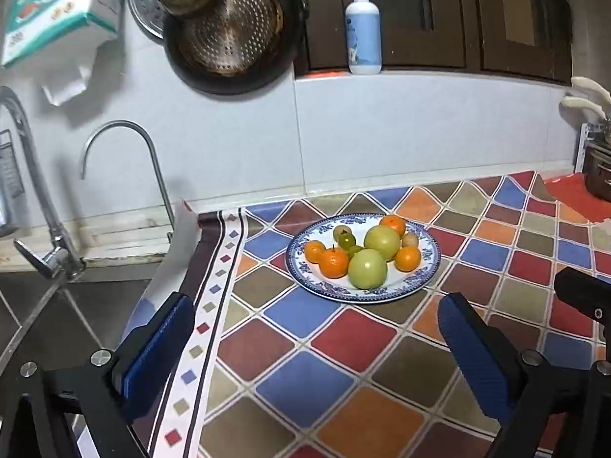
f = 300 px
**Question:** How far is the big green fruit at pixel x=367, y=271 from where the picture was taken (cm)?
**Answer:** 34.9 cm

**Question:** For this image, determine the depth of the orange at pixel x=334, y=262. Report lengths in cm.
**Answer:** 37.8 cm

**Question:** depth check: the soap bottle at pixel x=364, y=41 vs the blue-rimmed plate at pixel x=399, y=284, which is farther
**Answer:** the soap bottle

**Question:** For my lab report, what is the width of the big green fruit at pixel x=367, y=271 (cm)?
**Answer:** 4.8 cm

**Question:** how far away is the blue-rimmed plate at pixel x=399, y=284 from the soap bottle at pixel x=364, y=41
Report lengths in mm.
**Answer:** 392 mm

